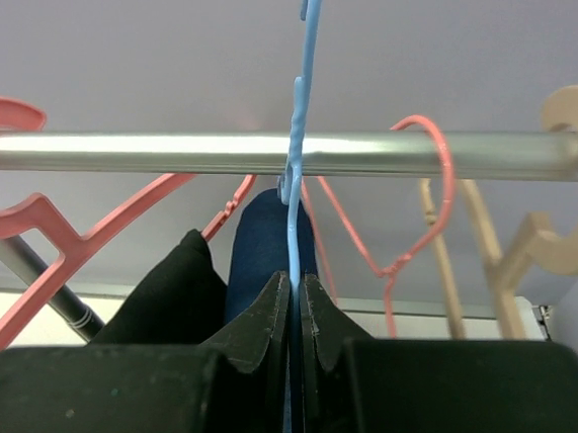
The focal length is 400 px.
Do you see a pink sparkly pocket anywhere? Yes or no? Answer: no
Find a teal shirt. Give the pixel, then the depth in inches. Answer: no teal shirt in this image
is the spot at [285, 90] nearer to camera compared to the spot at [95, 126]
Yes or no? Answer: yes
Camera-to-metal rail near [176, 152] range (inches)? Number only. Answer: 7.6
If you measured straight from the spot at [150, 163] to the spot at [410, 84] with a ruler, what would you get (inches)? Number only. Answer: 10.2
